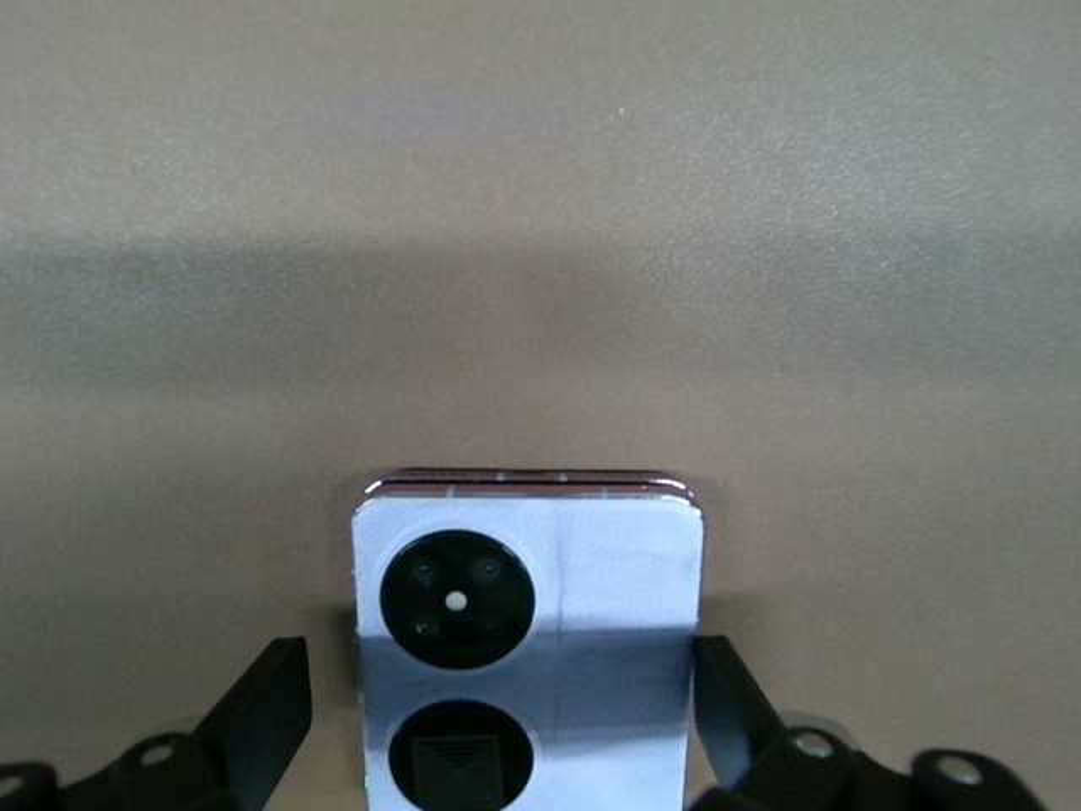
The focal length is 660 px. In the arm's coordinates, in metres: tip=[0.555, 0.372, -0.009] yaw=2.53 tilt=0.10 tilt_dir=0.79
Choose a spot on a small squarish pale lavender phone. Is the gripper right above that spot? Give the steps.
Small squarish pale lavender phone: at (522, 661)
Where the gripper would land: (501, 646)
Gap right in the image ~ 0.006 m
Gap up in the image ~ 0.012 m, ignoring height (the point only appears below the landing spot because of the viewpoint)
Image right, in the arm's axes = (cos(yaw), sin(yaw)) = (cos(2.53), sin(2.53)) = (-0.819, 0.574)
Image up, in the arm's axes = (-sin(yaw), cos(yaw)) = (-0.574, -0.819)
Move = gap right * image right + gap up * image up = 0.006 * (-0.819, 0.574) + 0.012 * (-0.574, -0.819) = (-0.012, -0.006) m
Target = tip + move = (0.555, 0.372) + (-0.012, -0.006) = (0.543, 0.366) m
Length of the move = sqrt((-0.012)**2 + (-0.006)**2) = 0.013 m
Lined up (within 0.02 m)? 0.013 < 0.02, so yes
